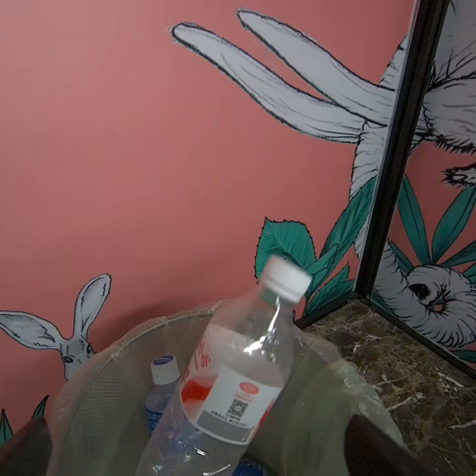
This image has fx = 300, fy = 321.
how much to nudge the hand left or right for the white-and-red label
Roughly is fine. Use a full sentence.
The side-to-side move that centers the gripper on the white-and-red label is 27 mm to the right.
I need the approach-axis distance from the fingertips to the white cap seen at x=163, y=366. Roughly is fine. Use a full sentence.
Along where the gripper points, the separation between its tips and the white cap seen at x=163, y=366 is 203 mm.
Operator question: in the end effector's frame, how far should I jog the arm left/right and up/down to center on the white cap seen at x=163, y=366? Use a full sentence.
To line the gripper up with the white cap seen at x=163, y=366 in its own frame, it should move 34 mm to the left and 176 mm down.
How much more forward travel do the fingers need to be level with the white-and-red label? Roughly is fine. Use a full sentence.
The approach depth from the fingertips to the white-and-red label is about 95 mm.
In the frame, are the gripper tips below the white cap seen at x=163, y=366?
Yes.
